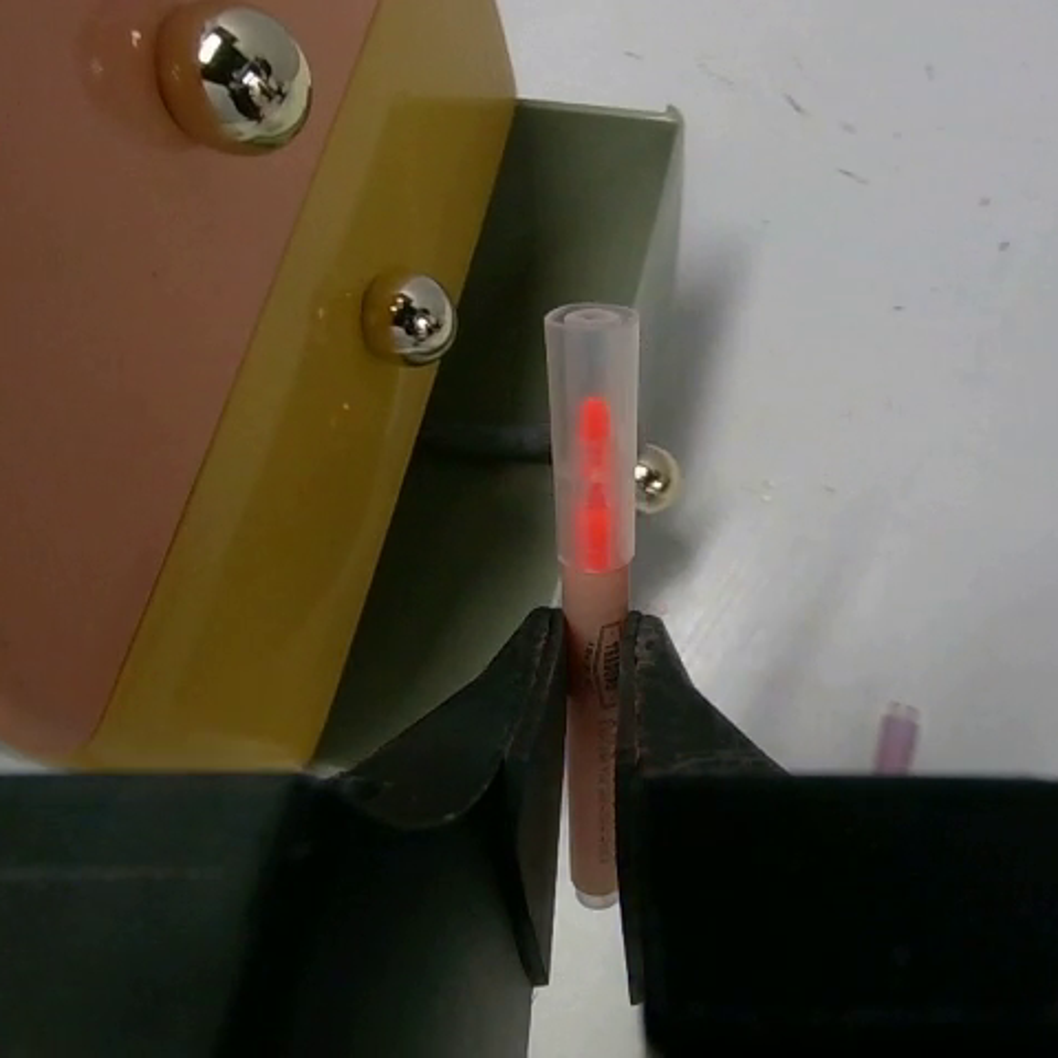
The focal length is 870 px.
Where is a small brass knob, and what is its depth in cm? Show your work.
Pixel: (232, 71)
Endpoints: (159, 78), (309, 78)
Size in pixels = 309 - 159 = 150 px
Real size: about 2.2 cm
Distance = focal length * real size / size in pixels = 870 * 2.2 / 150 = 12.8 cm
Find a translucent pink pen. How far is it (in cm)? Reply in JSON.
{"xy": [594, 340], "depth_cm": 11.8}
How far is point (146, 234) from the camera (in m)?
0.131
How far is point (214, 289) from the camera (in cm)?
14.8
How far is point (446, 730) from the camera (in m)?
0.091
